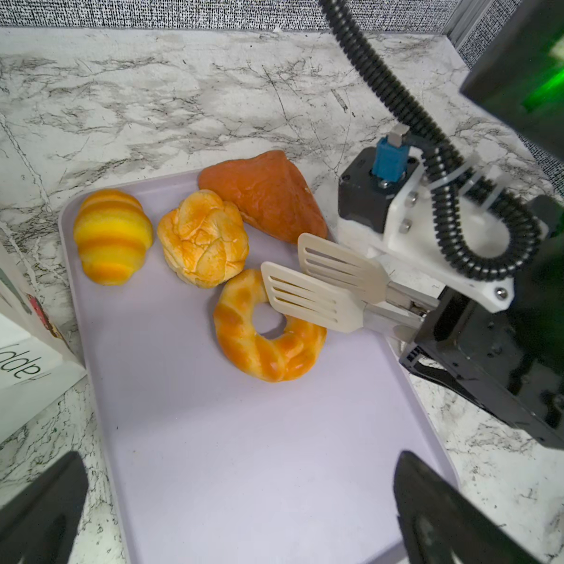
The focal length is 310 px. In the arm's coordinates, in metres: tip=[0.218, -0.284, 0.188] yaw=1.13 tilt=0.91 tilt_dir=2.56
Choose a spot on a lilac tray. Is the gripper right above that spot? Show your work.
Lilac tray: pixel (212, 440)
Going straight down, the gripper lands at: (193, 453)
Offset right in the image ≈ 0.015 m
Offset up in the image ≈ 0.009 m
Image right, in the arm's axes = (cos(yaw), sin(yaw)) = (cos(1.13), sin(1.13)) = (0.427, 0.904)
Image up, in the arm's axes = (-sin(yaw), cos(yaw)) = (-0.904, 0.427)
Move = offset right × image right + offset up × image up = 0.015 × (0.427, 0.904) + 0.009 × (-0.904, 0.427) = (-0.002, 0.017) m
New position = tip + move = (0.218, -0.284) + (-0.002, 0.017) = (0.216, -0.267) m
Length of the move = √((-0.002)² + 0.017²) = 0.017 m
Lined up (within 0.02 m)? 0.017 < 0.02, so yes
